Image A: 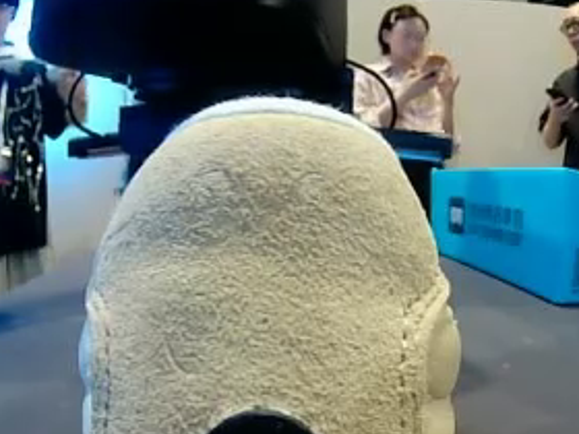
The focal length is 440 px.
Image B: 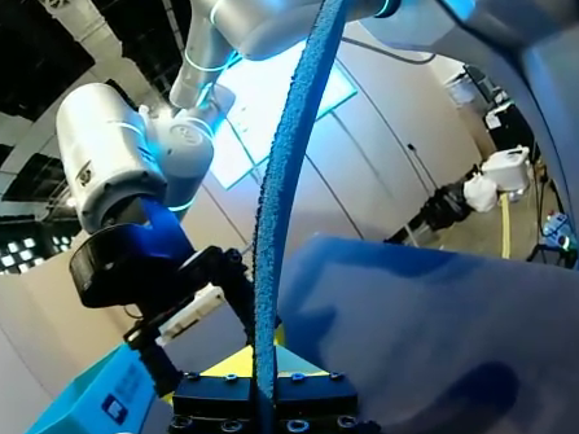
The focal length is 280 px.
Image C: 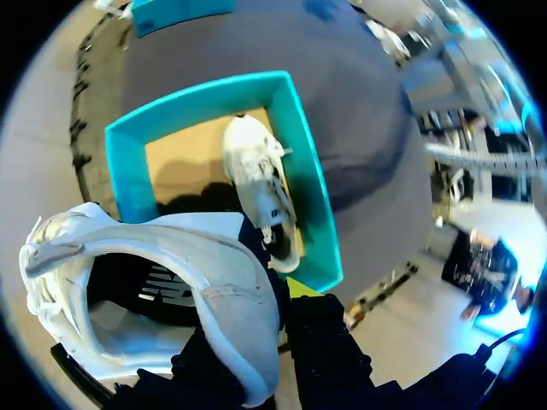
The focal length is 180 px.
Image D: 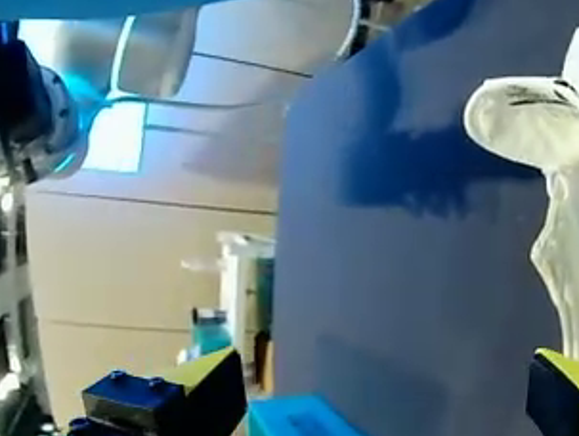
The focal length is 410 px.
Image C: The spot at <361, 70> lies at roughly 41.6 cm from the camera.
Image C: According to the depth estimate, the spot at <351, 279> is 48.1 cm from the camera.
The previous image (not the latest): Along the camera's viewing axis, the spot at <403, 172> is 49.7 cm out.
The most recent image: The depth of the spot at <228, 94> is 218.4 cm.
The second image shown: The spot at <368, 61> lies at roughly 215.3 cm from the camera.
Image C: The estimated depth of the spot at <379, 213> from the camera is 47.8 cm.
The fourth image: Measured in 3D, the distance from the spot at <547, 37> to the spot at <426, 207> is 24.2 cm.
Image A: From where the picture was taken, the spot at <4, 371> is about 24.3 cm away.
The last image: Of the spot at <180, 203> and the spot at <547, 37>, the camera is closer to the spot at <547, 37>.
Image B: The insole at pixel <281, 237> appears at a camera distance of 7.1 cm.
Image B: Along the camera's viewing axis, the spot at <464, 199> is 190.6 cm out.
